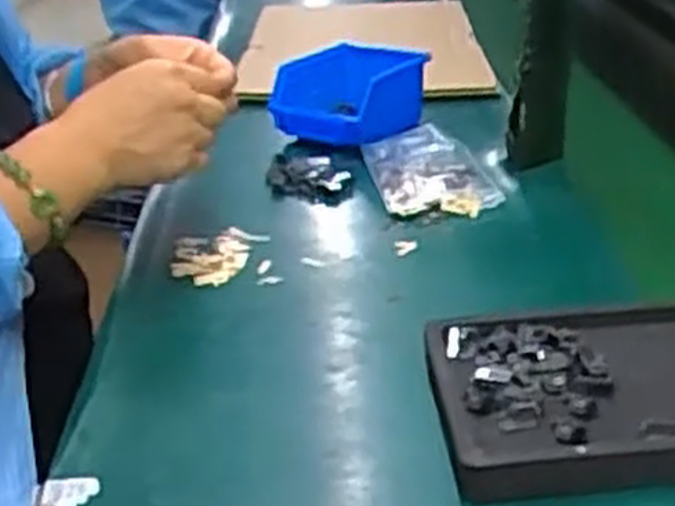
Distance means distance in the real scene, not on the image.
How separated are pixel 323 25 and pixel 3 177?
888 mm

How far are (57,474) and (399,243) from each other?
13.32 inches

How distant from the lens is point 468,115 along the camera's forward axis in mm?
1158

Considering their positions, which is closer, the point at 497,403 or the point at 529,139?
the point at 497,403

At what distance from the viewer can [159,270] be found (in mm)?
790

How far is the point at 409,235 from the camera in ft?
2.766

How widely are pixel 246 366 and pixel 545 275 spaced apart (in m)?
0.229

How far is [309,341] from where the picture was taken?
686 millimetres

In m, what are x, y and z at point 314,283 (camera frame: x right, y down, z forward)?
(-0.016, 0.021, 0.767)

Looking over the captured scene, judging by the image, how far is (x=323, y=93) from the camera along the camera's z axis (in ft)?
3.405

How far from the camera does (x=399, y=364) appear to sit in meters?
0.660

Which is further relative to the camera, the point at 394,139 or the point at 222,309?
the point at 394,139

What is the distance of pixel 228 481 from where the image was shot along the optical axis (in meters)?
0.559

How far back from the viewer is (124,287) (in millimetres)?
759

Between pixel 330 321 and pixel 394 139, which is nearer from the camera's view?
pixel 330 321

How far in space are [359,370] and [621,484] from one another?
0.184 m

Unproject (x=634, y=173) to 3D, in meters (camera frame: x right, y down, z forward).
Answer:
(0.245, -0.066, 0.875)

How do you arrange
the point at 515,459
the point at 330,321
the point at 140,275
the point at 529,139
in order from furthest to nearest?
the point at 529,139
the point at 140,275
the point at 330,321
the point at 515,459

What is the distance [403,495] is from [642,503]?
11.7 cm

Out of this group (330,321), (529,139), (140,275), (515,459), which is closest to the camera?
(515,459)

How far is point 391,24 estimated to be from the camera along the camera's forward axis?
1486 mm

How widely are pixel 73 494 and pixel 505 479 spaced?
8.35 inches

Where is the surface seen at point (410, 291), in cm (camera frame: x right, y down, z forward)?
(5.1, 2.6, 74.7)
